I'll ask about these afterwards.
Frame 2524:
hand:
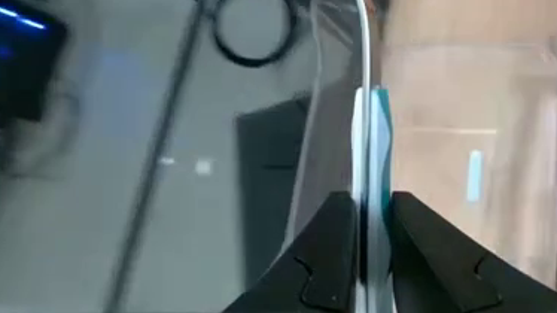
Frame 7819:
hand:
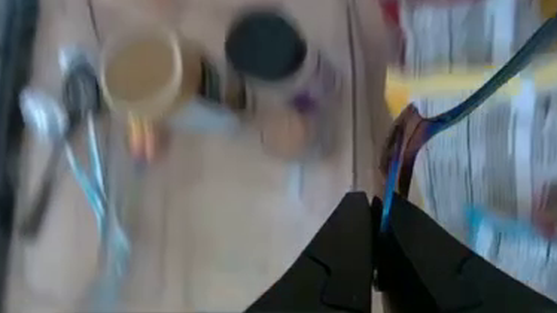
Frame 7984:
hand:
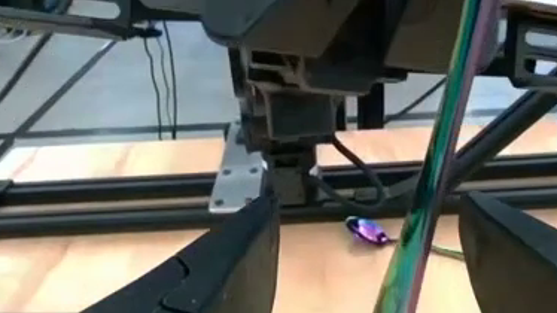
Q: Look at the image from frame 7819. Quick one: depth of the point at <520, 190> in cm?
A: 24.0 centimeters
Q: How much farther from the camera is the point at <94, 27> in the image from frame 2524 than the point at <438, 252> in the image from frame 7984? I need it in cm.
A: 174.3 centimeters
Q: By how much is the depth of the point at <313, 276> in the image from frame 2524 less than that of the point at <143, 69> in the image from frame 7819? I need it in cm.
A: 23.2 centimeters
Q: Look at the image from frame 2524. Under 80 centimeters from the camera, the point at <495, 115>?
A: yep
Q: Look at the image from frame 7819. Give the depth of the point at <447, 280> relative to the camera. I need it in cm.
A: 6.5 centimeters
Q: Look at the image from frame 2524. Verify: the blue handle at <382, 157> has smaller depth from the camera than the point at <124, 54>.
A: yep
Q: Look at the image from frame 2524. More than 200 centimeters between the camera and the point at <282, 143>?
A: nope
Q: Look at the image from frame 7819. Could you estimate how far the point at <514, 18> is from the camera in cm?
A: 22.3 centimeters
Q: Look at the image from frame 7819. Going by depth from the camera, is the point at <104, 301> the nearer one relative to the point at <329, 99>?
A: nope
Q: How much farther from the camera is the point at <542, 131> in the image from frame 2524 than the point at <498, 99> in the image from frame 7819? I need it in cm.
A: 9.7 centimeters
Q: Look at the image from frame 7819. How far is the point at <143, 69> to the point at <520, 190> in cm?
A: 22.7 centimeters
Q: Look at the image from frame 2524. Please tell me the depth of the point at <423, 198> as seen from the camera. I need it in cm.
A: 37.2 centimeters
